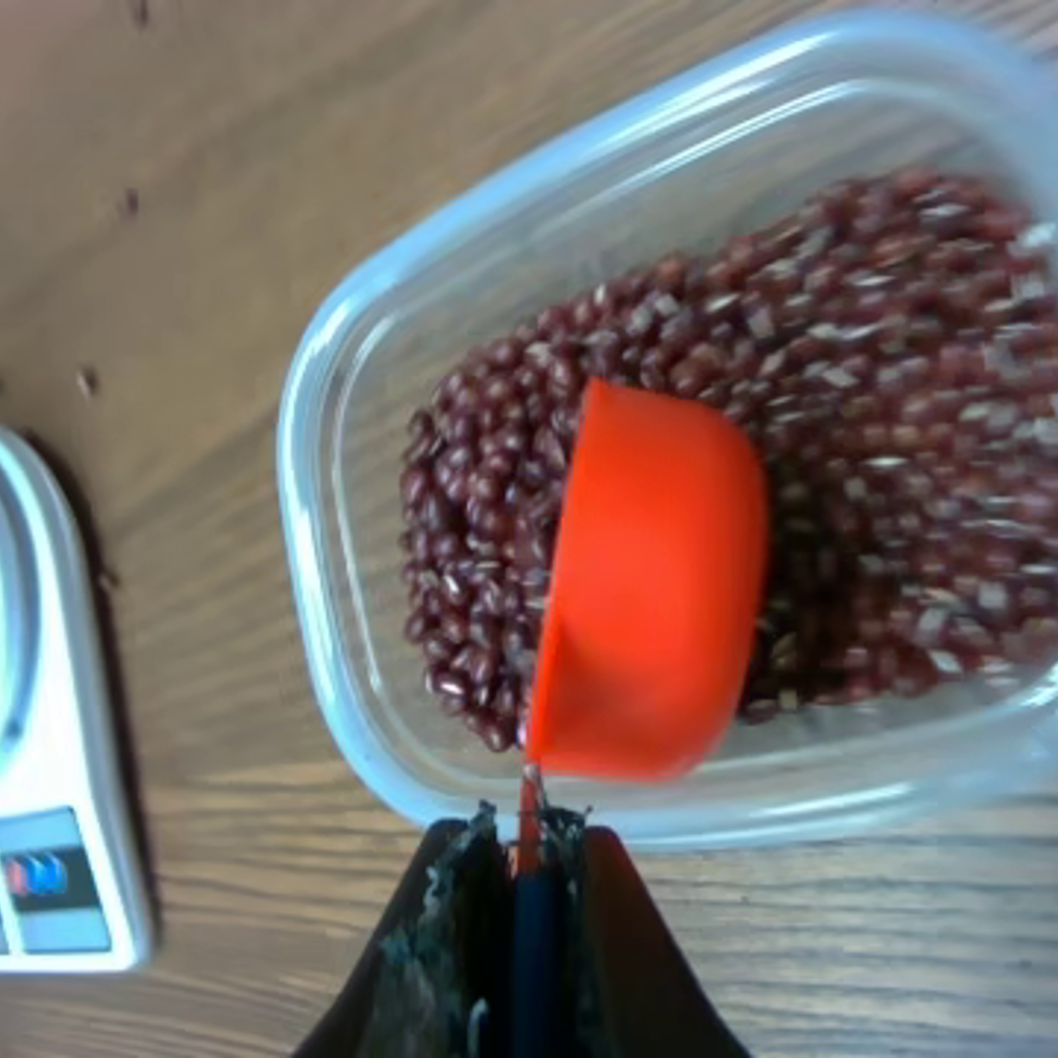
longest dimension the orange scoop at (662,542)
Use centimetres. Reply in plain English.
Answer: The overall length of the orange scoop at (662,542) works out to 5.7 cm.
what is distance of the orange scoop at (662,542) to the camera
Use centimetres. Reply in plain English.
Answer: The camera is separated from the orange scoop at (662,542) by 12.9 cm.
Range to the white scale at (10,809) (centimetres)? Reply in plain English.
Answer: From the lens, the white scale at (10,809) is about 36.4 cm away.
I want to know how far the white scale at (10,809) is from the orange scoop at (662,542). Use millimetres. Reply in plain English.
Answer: Going straight from the white scale at (10,809) to the orange scoop at (662,542) covers 341 mm.
